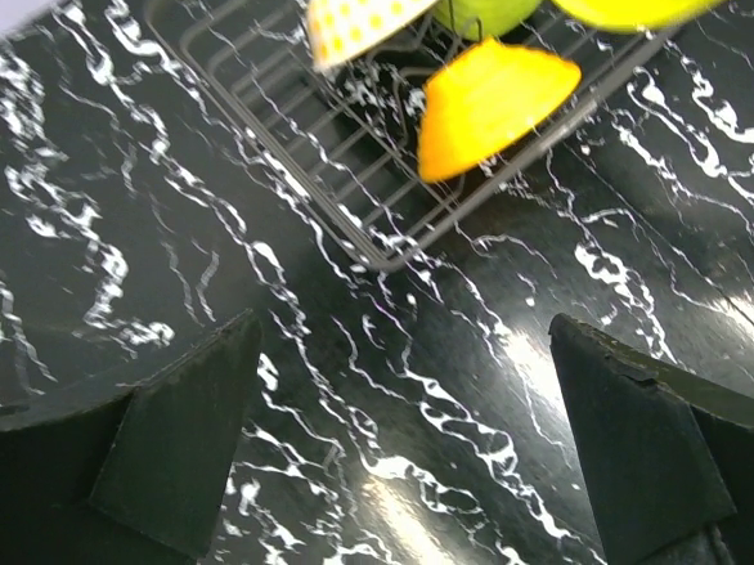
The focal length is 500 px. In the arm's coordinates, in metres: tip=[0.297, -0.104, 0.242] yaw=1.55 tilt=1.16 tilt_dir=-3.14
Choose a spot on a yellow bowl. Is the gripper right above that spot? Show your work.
Yellow bowl: pixel (498, 89)
Spot straight below the gripper: (426, 378)
Error right in the image ≈ 0.048 m
Error up in the image ≈ 0.164 m
Image right, in the arm's axes = (cos(yaw), sin(yaw)) = (cos(1.55), sin(1.55)) = (0.021, 1.000)
Image up, in the arm's axes = (-sin(yaw), cos(yaw)) = (-1.000, 0.021)
Move = error right · image right + error up · image up = 0.048 · (0.021, 1.000) + 0.164 · (-1.000, 0.021) = (-0.163, 0.051) m
Goal = tip + move = (0.297, -0.104) + (-0.163, 0.051) = (0.134, -0.053) m
Length of the move = √((-0.163)² + 0.051²) = 0.171 m
Lined up (within 0.02 m)? 0.171 ≥ 0.02, so no
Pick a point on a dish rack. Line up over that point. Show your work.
Dish rack: pixel (336, 134)
Spot straight below the gripper: (426, 378)
Error right in the image ≈ -0.075 m
Error up in the image ≈ 0.201 m
Image right, in the arm's axes = (cos(yaw), sin(yaw)) = (cos(1.55), sin(1.55)) = (0.021, 1.000)
Image up, in the arm's axes = (-sin(yaw), cos(yaw)) = (-1.000, 0.021)
Move = error right · image right + error up · image up = -0.075 · (0.021, 1.000) + 0.201 · (-1.000, 0.021) = (-0.203, -0.071) m
Goal = tip + move = (0.297, -0.104) + (-0.203, -0.071) = (0.094, -0.175) m
Length of the move = √((-0.203)² + (-0.071)²) = 0.215 m
Lined up to begin with (within 0.02 m)? 0.215 ≥ 0.02, so no
